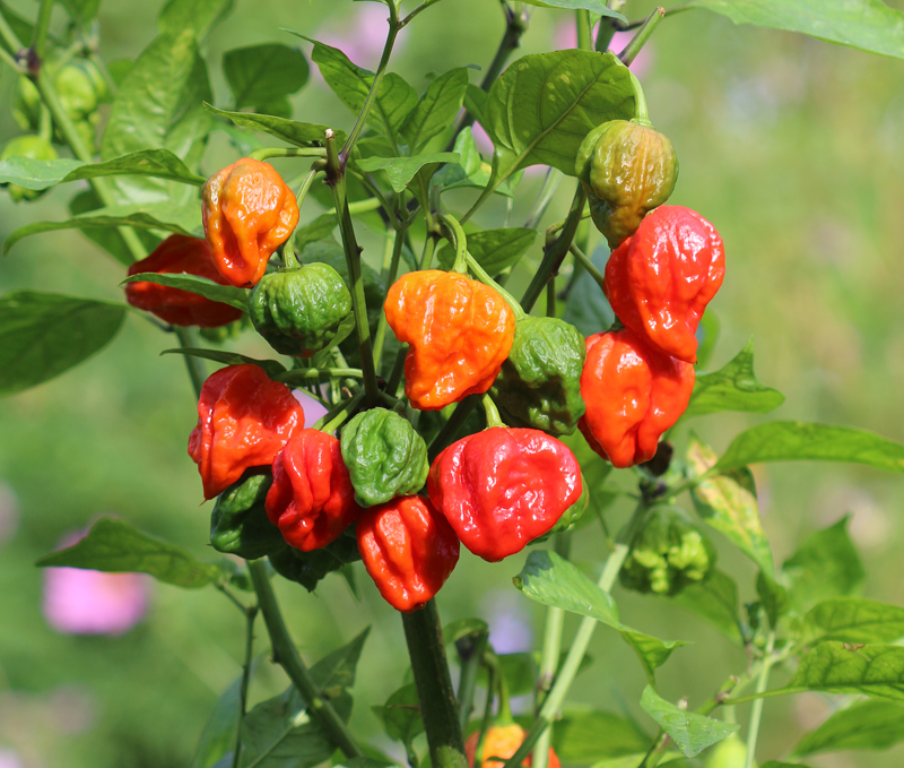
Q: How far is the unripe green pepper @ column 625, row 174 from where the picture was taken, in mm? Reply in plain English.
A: The depth of the unripe green pepper @ column 625, row 174 is 349 millimetres.
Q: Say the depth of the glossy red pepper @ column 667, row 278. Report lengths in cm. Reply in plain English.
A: From where the picture was taken, the glossy red pepper @ column 667, row 278 is about 37.3 centimetres away.
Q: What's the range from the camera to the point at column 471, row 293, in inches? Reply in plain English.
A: The point at column 471, row 293 sits 14.3 inches from the camera.
